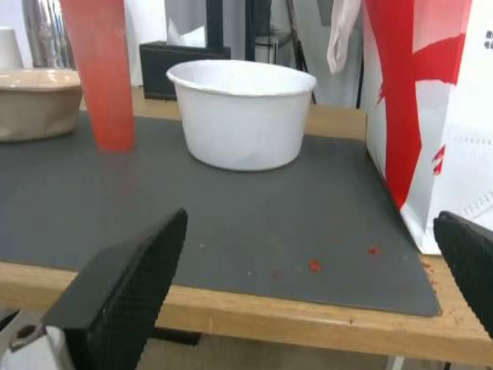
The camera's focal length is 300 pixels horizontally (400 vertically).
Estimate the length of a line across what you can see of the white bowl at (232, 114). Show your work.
Physical size ≈ 18.3 cm
Edge pixels: (180, 109), (304, 122)
Size in pixels = √((304 − 180)² + (122 − 109)²) = 125 px
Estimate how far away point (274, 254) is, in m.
0.291
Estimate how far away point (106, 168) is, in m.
0.405
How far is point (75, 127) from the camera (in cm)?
50.9
